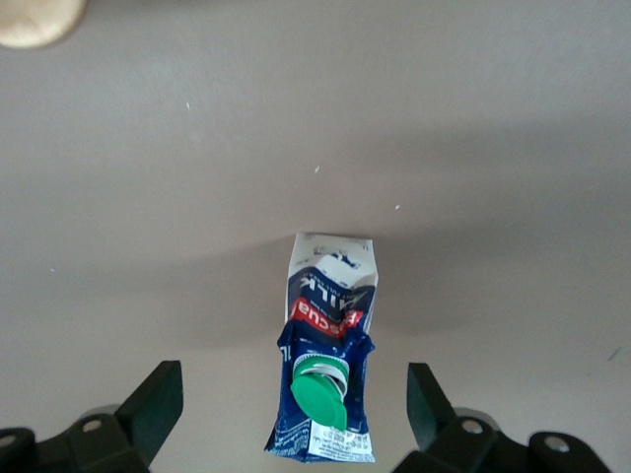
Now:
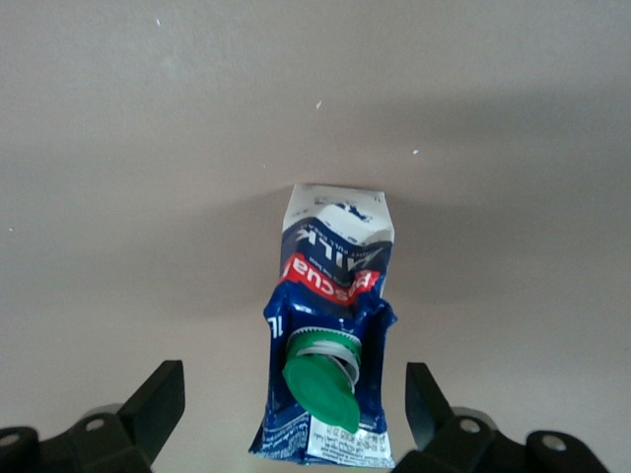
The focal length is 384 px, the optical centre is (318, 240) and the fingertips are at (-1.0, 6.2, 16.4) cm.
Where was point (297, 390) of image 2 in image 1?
[301, 401]
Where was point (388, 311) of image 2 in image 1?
[368, 342]
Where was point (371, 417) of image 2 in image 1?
[356, 421]
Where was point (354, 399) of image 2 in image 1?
[343, 408]
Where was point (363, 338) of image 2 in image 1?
[350, 362]
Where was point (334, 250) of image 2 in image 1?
[329, 294]
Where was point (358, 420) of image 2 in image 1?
[346, 424]
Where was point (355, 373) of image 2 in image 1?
[344, 388]
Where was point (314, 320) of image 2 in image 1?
[313, 348]
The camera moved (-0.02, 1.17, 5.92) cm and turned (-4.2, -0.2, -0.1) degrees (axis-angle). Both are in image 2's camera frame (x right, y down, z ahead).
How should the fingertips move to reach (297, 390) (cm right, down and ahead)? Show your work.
Match in image 1: (301, 401)
Lens distortion: small
Without the rotation = (301, 401) rotated by (4.2, 0.2, 0.1) degrees = (303, 369)
Parallax in y = 369 − 390 = -21 px
Pixels from centre = 369 − 240 = 129 px
Depth = (focal length × move down − pixels from centre × move ahead) ÷ parallax = (384 × 1.17 − 129 × 5.92) ÷ (-21) = (449.28 − 763.68) ÷ (-21) = -314.4 ÷ (-21) = 15.0 cm
Right of the camera = (x − centre x) × depth ÷ focal length = (297 − 318) × 15.0 ÷ 384 = -0.8 cm
Down from the camera = (y − centre y) × depth ÷ focal length = (390 − 240) × 15.0 ÷ 384 = 5.9 cm
Offset = (right, down, depth) − fingertips = (-0.8, 5.9, 15.0) − (-1.0, 6.2, 16.4) = (0.2, -0.3, -1.4) cm
If I closed now, would that point be between the fingertips? yes
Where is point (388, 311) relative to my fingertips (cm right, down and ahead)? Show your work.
Match in image 1: (368, 342)
Lens distortion: small
Without the rotation = (368, 342) rotated by (4.2, 0.2, 0.1) degrees = (368, 313)
Parallax in x = 368 − 388 = -20 px
Pixels from centre = 368 − 318 = 50 px
Depth = (focal length × move right − pixels from centre × move ahead) ÷ parallax = (384 × (-0.02) − 50 × 5.92) ÷ (-20) = (-7.68 − 296) ÷ (-20) = -303.68 ÷ (-20) = 15.2 cm
Right of the camera = (x − centre x) × depth ÷ focal length = (388 − 318) × 15.2 ÷ 384 = 2.8 cm
Down from the camera = (y − centre y) × depth ÷ focal length = (311 − 240) × 15.2 ÷ 384 = 2.8 cm
Offset = (right, down, depth) − fingertips = (2.8, 2.8, 15.2) − (-1.0, 6.2, 16.4) = (3.8, -3.4, -1.2) cm
If I closed now, would that point be between the fingertips? no
